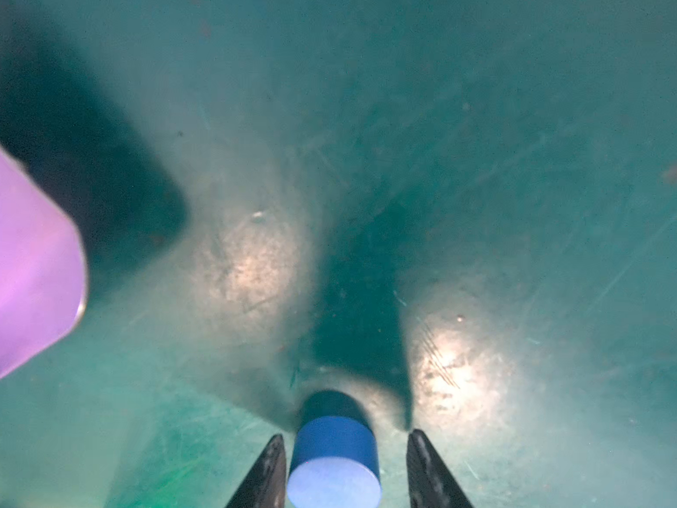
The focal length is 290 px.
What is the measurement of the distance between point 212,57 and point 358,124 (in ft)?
0.109

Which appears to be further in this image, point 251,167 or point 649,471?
point 649,471

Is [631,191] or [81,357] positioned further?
[81,357]

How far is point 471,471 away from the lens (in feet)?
0.320

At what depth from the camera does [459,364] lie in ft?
0.277

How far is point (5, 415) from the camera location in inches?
4.00

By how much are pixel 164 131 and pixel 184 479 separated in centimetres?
11.5

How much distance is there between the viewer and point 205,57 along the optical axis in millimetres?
65

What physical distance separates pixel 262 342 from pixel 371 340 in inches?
1.29

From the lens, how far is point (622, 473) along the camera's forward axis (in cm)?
9.4

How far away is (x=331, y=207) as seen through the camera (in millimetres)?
73

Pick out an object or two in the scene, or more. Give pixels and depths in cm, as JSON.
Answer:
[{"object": "short blue wood cylinder", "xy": [334, 466], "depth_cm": 8.0}]

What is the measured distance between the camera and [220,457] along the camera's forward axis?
0.334ft

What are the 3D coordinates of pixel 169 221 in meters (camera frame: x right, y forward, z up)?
(-0.043, 0.076, 0.007)

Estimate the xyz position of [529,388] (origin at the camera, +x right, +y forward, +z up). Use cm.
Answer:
(5.9, 8.6, -3.9)

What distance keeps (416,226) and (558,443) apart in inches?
3.44

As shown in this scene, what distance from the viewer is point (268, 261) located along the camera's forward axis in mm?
78
